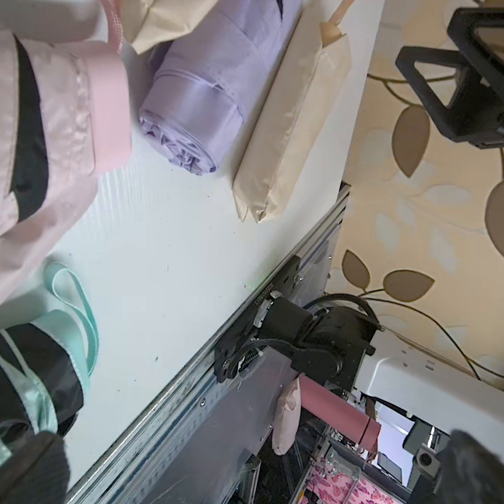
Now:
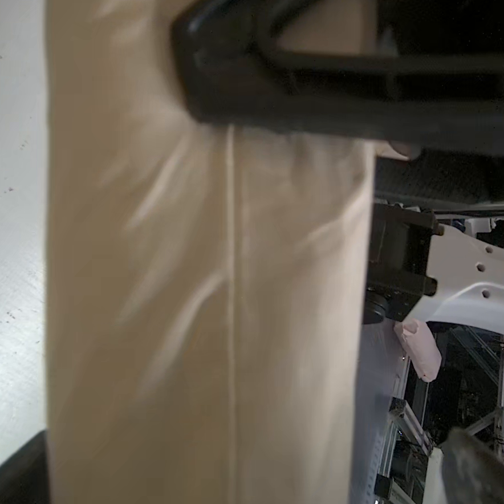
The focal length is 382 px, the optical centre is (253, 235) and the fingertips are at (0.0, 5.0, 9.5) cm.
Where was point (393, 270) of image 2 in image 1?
[351, 335]
